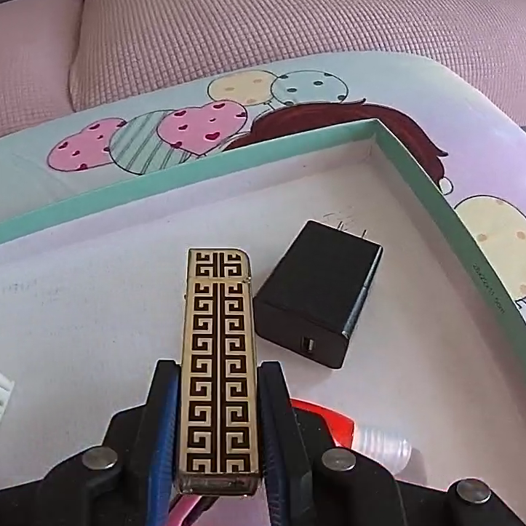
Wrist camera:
Would it be a mistake to describe the black charger as being to the right of the gold patterned lighter in this photo?
a: yes
b: no
Answer: b
Would the gold patterned lighter need a longer hook than the black charger to pull it in to the camera?
a: yes
b: no
Answer: b
To drag a selection box from the center of the black charger to the center of the gold patterned lighter in top-origin pixel coordinates, would the y displacement be positive or negative?
a: positive
b: negative
Answer: a
Filling the blank in 'the gold patterned lighter is to the ___ of the black charger', which word makes it false, right or left?
a: right
b: left
Answer: a
If a fog effect that thickens with distance were added to this image, which of the gold patterned lighter or the black charger would look more washed out?
a: the gold patterned lighter
b: the black charger
Answer: b
Were the photo printed and hung upside down on a wall, which of the black charger or the gold patterned lighter would be seen nearer the floor?
a: the black charger
b: the gold patterned lighter
Answer: a
